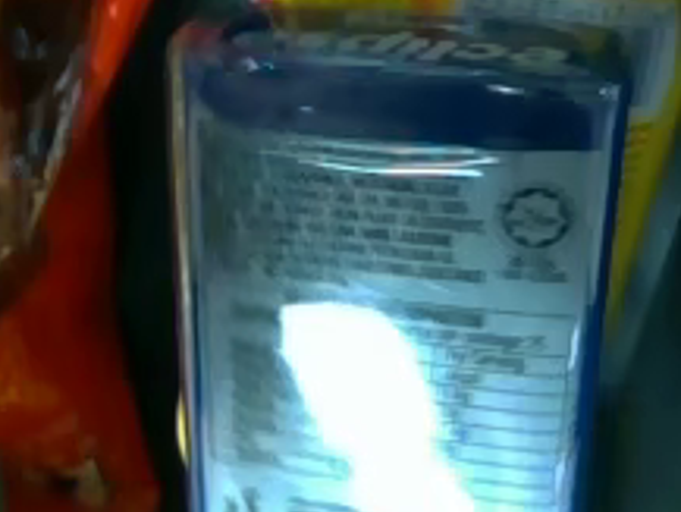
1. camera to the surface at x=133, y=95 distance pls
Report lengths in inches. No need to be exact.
6 inches
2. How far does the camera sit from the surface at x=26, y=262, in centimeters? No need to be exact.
14 centimeters
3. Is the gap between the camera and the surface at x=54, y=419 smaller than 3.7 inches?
no
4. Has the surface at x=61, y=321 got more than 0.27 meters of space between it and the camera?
no
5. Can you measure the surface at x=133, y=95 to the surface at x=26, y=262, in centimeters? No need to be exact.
3 centimeters
